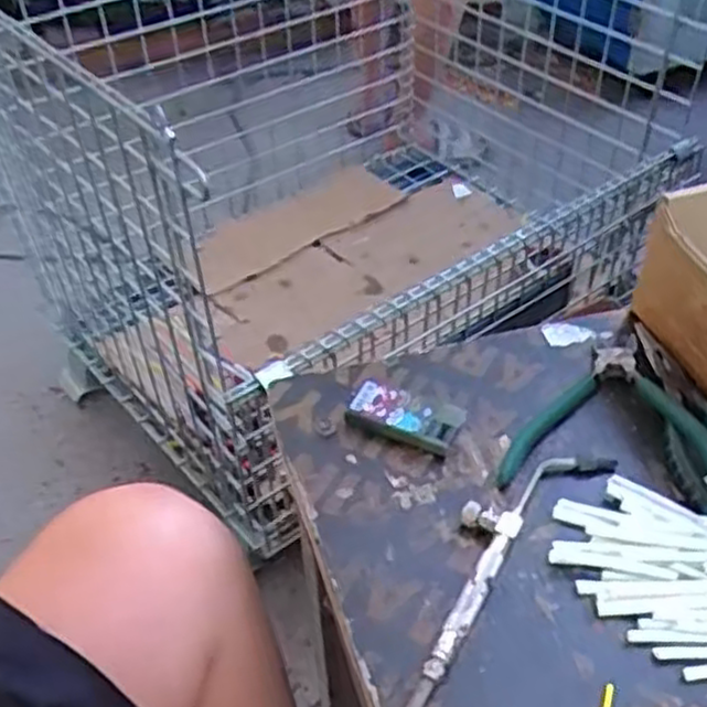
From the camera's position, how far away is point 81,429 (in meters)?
1.275

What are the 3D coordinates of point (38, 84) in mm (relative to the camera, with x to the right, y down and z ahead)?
(-343, -291, 951)

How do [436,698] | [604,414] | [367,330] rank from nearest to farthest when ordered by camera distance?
[436,698] → [604,414] → [367,330]

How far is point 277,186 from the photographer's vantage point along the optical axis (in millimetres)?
1519

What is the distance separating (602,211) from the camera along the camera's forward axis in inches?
41.75

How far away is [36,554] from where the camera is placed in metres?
0.447

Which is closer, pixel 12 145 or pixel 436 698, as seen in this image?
pixel 436 698

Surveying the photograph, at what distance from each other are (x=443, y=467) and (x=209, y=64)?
951 mm

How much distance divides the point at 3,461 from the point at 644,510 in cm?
106.2

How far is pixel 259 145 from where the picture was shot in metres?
1.455

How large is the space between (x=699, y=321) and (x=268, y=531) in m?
0.589

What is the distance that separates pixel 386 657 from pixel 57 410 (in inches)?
41.02

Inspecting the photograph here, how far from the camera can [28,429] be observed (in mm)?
1286

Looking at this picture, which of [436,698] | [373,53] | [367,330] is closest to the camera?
[436,698]

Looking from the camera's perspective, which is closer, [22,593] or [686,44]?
[22,593]

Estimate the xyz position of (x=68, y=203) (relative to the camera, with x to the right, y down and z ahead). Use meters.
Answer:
(-0.358, -0.187, 1.085)

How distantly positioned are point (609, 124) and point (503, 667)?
3.573ft

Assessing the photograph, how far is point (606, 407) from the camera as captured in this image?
503 millimetres

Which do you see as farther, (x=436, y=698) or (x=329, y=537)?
(x=329, y=537)

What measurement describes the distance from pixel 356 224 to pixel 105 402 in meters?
0.491

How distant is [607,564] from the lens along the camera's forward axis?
1.369ft

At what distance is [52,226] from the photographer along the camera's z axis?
1166 mm

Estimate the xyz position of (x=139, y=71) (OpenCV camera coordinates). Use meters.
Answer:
(-0.324, -0.428, 1.319)
